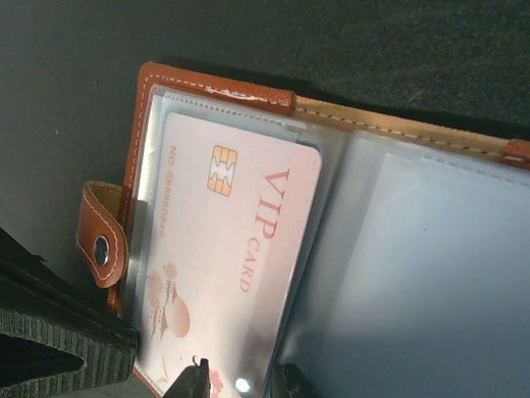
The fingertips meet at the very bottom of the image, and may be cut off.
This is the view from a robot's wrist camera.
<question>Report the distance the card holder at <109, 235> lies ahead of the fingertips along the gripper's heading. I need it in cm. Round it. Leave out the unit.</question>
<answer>4</answer>
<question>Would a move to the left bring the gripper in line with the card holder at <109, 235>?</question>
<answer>Yes.</answer>
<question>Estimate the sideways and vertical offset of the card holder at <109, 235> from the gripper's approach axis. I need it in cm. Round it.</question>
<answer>4 to the left and 2 up</answer>
